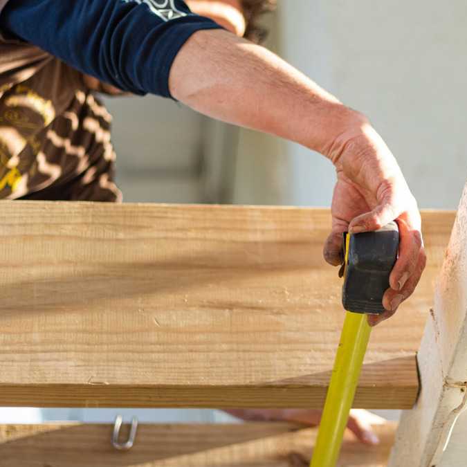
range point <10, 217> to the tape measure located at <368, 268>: 0.37 m
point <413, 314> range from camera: 1.27 m
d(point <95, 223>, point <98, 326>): 0.12 m
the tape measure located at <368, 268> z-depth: 1.15 m
